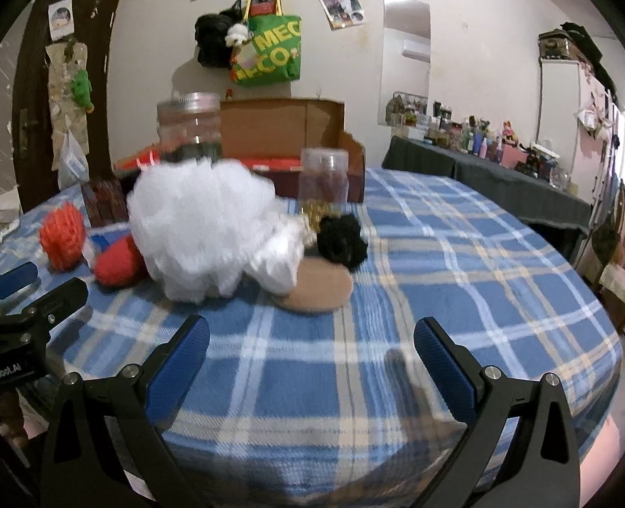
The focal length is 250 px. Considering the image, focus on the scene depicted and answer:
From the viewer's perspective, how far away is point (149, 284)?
154mm

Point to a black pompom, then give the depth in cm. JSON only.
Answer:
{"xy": [341, 241], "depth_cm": 17.2}

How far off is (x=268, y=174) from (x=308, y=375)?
230 millimetres

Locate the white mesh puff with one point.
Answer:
[203,228]

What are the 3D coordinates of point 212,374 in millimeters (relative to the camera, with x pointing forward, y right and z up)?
(104, -48, -58)

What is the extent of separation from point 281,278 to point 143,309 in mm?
95

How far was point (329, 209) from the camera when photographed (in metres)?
0.21

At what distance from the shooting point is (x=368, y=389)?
0.333 feet

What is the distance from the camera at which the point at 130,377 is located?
5.6cm

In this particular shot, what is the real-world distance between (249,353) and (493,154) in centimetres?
151.6

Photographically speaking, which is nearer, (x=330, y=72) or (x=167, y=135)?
(x=167, y=135)

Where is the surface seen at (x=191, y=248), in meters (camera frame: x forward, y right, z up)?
(0.114, -0.060, 0.002)

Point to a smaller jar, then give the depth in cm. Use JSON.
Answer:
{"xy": [323, 181], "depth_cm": 19.5}

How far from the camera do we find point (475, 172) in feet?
2.24

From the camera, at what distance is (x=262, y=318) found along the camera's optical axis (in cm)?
14.1

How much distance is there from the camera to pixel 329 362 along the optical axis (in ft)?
0.38

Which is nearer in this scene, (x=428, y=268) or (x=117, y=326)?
(x=117, y=326)

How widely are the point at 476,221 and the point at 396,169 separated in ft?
3.26

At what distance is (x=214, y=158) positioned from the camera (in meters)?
0.18

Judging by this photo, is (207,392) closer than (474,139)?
Yes

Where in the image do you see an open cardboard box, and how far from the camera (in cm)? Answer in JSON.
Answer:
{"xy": [288, 127], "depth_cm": 48.3}
